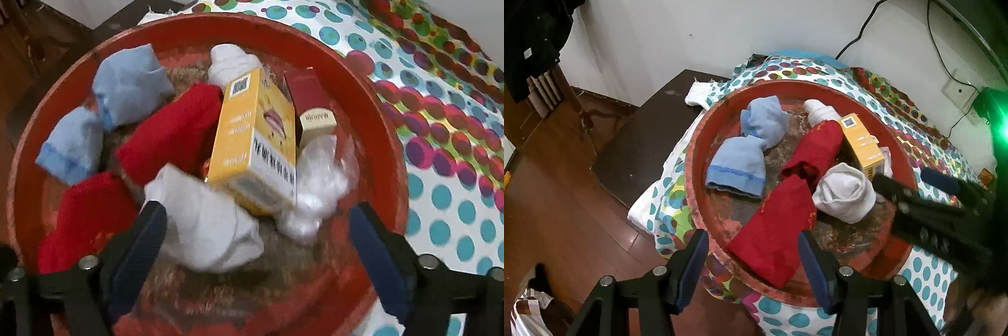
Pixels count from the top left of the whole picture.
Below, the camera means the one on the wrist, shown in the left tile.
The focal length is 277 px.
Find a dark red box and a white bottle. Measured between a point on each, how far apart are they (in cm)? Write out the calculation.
Dark red box: at (310, 100), depth: about 21.9 cm
White bottle: at (231, 62), depth: about 23.1 cm
Difference across the image: about 7.3 cm
Depth difference = 23.1 - 21.9 = 1.2 cm
Total distance = sqrt(difference across the image^2 + depth difference^2) = sqrt(7.3^2 + 1.2^2) = 7.4 cm
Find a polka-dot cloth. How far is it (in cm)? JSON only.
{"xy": [484, 168], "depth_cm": 21.8}
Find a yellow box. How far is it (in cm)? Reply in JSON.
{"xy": [254, 141], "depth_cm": 14.9}
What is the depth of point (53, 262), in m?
0.142
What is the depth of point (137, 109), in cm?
22.3
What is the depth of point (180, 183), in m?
0.145
